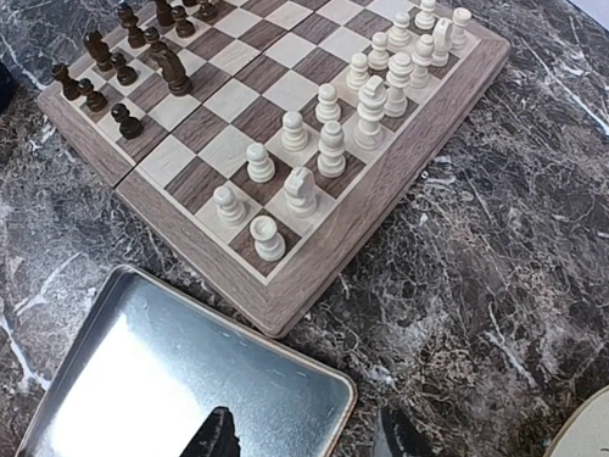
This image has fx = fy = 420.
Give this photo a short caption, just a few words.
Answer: Chess set beside a metal tray
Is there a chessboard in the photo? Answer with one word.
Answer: Yes
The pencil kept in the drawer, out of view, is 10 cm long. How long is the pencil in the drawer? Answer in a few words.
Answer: 10 cm
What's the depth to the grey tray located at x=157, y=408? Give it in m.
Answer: 0.225 m
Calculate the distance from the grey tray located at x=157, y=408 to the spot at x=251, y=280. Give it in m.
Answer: 0.099 m
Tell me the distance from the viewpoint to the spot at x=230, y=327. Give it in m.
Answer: 0.241 m
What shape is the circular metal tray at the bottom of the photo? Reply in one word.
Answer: Rectangular
